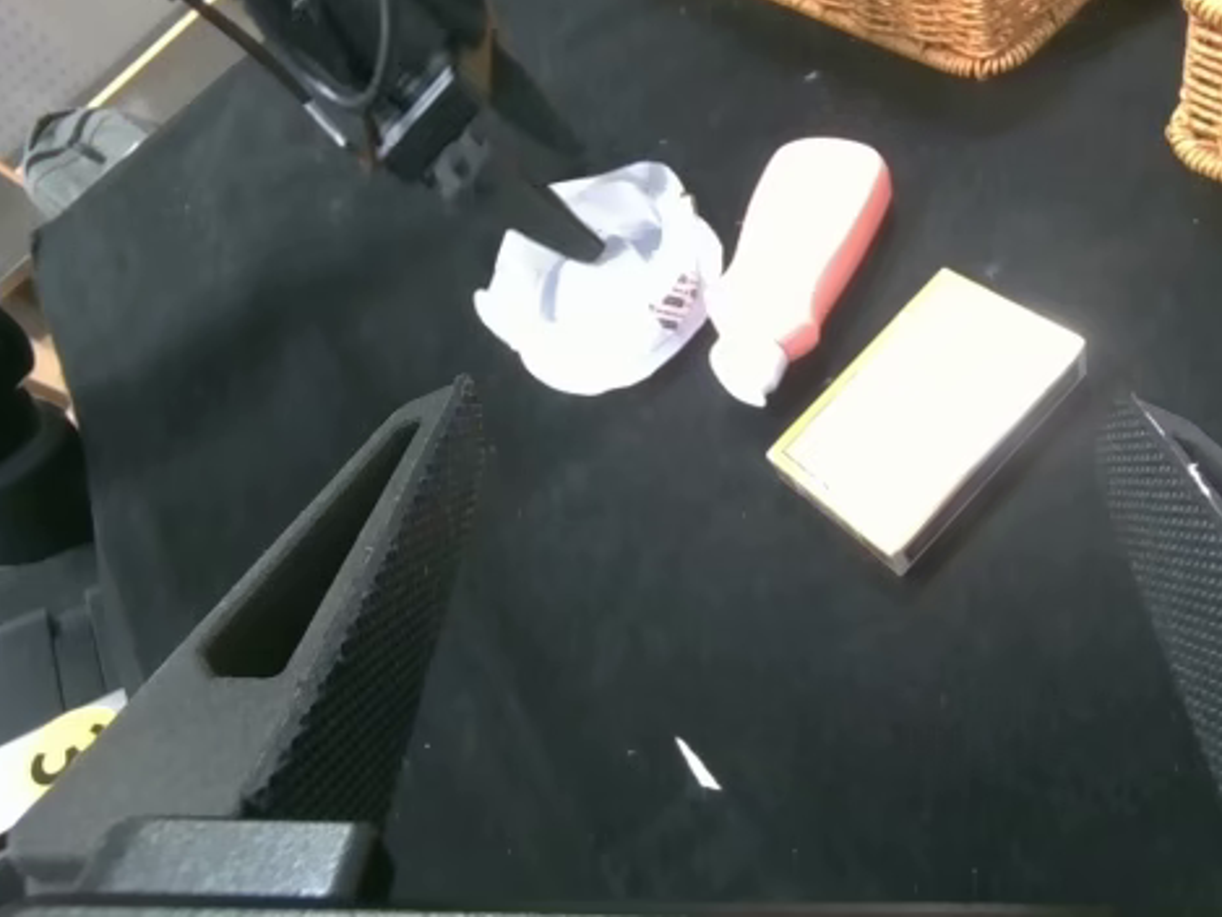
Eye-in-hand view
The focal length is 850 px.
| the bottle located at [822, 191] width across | 0.046m. |
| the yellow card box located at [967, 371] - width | 0.062m. |
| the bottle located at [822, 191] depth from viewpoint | 0.334m. |
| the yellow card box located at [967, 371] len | 0.096m. |
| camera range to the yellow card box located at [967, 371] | 0.285m. |
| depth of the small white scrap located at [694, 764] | 0.276m. |
